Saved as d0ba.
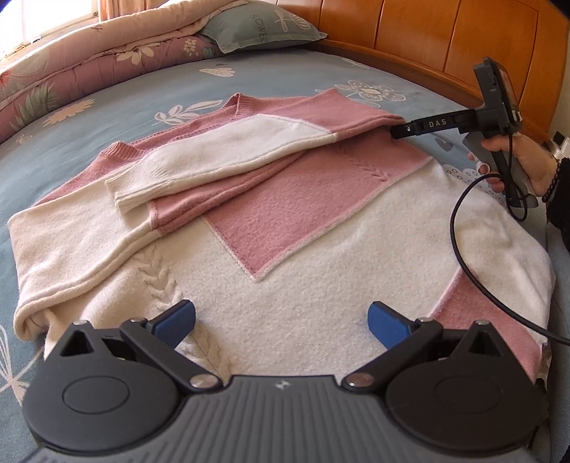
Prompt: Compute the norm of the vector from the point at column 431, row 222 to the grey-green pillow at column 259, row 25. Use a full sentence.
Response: The real-world distance between the point at column 431, row 222 and the grey-green pillow at column 259, row 25 is approximately 84 cm.

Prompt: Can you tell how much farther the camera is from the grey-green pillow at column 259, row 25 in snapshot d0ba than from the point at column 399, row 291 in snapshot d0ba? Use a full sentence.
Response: The depth gap between the point at column 399, row 291 in snapshot d0ba and the farther grey-green pillow at column 259, row 25 in snapshot d0ba is 49 cm.

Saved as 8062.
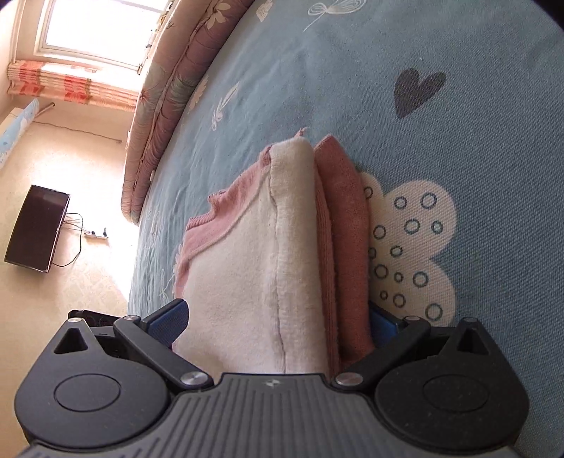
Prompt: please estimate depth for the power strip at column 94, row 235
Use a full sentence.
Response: From the viewpoint of this photo, the power strip at column 94, row 235 is 185 cm away.

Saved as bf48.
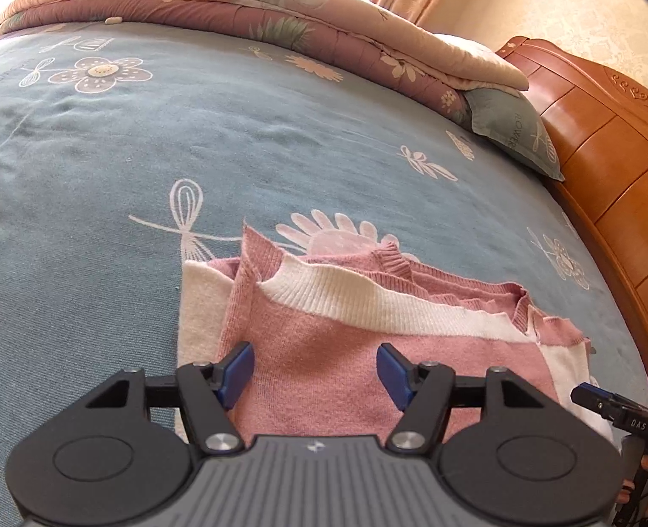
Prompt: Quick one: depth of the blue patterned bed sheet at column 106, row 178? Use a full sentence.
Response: The blue patterned bed sheet at column 106, row 178 has a depth from the camera of 21 cm.

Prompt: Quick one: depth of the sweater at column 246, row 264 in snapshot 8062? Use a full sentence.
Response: The camera depth at the sweater at column 246, row 264 in snapshot 8062 is 18 cm.

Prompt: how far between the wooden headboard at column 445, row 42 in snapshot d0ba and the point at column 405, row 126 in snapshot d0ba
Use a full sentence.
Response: Taking depth into account, the wooden headboard at column 445, row 42 in snapshot d0ba and the point at column 405, row 126 in snapshot d0ba are 62 cm apart.

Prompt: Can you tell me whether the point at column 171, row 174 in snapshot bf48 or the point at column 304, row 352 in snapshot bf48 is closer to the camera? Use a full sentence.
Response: Out of the point at column 171, row 174 in snapshot bf48 and the point at column 304, row 352 in snapshot bf48, closest to the camera is the point at column 304, row 352 in snapshot bf48.

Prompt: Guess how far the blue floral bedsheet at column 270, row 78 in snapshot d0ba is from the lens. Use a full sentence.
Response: The range from the camera to the blue floral bedsheet at column 270, row 78 in snapshot d0ba is 51 cm.

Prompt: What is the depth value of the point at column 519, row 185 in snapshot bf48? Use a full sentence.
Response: The z-distance from the camera to the point at column 519, row 185 in snapshot bf48 is 73 cm.

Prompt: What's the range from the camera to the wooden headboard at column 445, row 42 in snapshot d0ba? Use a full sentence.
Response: From where the picture was taken, the wooden headboard at column 445, row 42 in snapshot d0ba is about 52 cm away.

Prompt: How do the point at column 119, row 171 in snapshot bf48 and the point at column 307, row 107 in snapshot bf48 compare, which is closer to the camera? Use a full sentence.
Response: Comparing the point at column 119, row 171 in snapshot bf48 and the point at column 307, row 107 in snapshot bf48, the smaller distance from the camera belongs to the point at column 119, row 171 in snapshot bf48.

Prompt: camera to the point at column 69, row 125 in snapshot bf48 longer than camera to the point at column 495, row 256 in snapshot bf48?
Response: No.

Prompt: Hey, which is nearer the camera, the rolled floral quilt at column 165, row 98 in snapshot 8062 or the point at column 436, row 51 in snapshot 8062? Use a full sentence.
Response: Between the rolled floral quilt at column 165, row 98 in snapshot 8062 and the point at column 436, row 51 in snapshot 8062, the one more in the foreground is the point at column 436, row 51 in snapshot 8062.

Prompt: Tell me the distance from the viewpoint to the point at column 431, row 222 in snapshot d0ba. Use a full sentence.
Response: The range from the camera to the point at column 431, row 222 in snapshot d0ba is 22 cm.

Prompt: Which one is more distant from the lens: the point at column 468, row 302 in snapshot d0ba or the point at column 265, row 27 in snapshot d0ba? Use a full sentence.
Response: Between the point at column 265, row 27 in snapshot d0ba and the point at column 468, row 302 in snapshot d0ba, the one that lies farther from the camera is the point at column 265, row 27 in snapshot d0ba.

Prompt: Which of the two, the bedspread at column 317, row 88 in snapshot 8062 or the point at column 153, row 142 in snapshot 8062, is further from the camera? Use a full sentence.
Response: For the bedspread at column 317, row 88 in snapshot 8062 versus the point at column 153, row 142 in snapshot 8062, the deeper object is the point at column 153, row 142 in snapshot 8062.

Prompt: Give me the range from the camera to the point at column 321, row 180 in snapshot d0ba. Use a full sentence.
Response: The point at column 321, row 180 in snapshot d0ba is at a depth of 24 cm.

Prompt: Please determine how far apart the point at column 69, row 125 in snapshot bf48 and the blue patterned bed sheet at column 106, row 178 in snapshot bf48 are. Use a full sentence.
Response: Measured point to point, the point at column 69, row 125 in snapshot bf48 and the blue patterned bed sheet at column 106, row 178 in snapshot bf48 are 12 cm apart.

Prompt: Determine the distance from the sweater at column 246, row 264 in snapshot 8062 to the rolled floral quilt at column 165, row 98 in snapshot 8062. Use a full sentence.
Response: A string stretched from the sweater at column 246, row 264 in snapshot 8062 to the rolled floral quilt at column 165, row 98 in snapshot 8062 would measure 102 cm.

